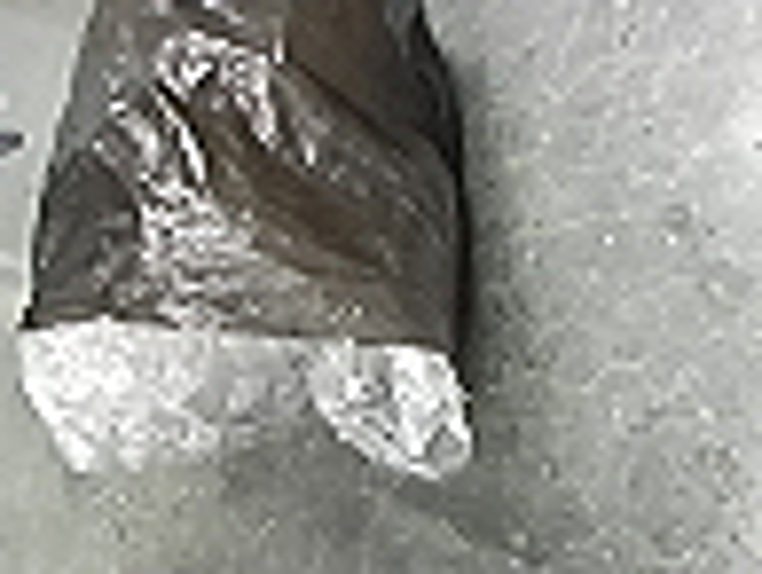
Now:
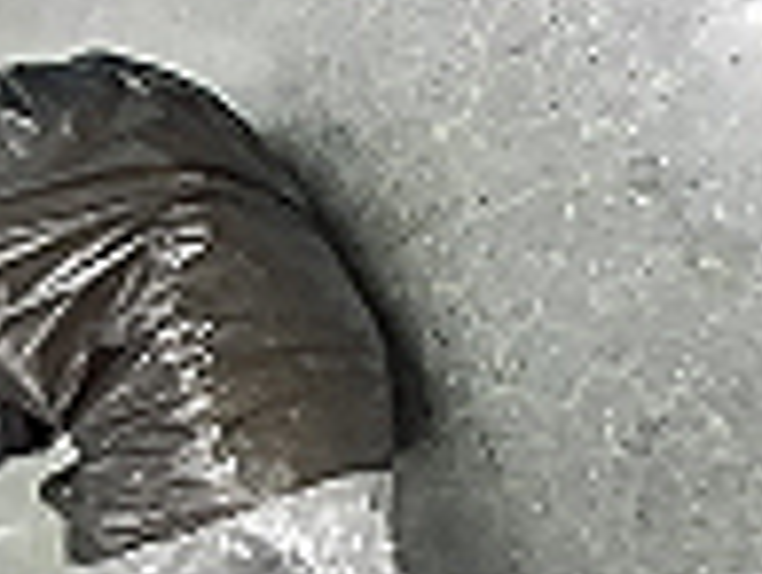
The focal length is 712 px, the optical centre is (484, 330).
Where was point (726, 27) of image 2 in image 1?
[754, 119]
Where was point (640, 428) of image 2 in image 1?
[643, 414]
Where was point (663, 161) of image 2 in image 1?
[693, 209]
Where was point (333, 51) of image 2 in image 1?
hidden
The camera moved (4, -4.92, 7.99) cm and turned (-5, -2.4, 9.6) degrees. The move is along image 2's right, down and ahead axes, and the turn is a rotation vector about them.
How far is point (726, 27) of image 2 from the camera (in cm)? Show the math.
In image 1: (754, 119)
Lens distortion: small
Without the rotation = (754, 119) rotated by (5, 2.4, -9.6) degrees = (752, -2)
Parallax in y = -2 - 27 = -29 px
Pixels from centre = -2 - 330 = -332 px
Depth = (focal length * move down - pixels from centre * move ahead) / parallax = (712 * (-4.92) - (-332) * 7.99) / (-29) = (-3503.04 - (-2652.68)) / (-29) = -850.36 / (-29) = 29.3 cm
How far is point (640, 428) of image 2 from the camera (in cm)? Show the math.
In image 1: (643, 414)
Lens distortion: small
Without the rotation = (643, 414) rotated by (5, 2.4, -9.6) degrees = (680, 322)
Parallax in y = 322 - 428 = -106 px
Pixels from centre = 322 - 330 = -8 px
Depth = (focal length * move down - pixels from centre * move ahead) / parallax = (712 * (-4.92) - (-8) * 7.99) / (-106) = (-3503.04 - (-63.92)) / (-106) = -3439.12 / (-106) = 32.4 cm
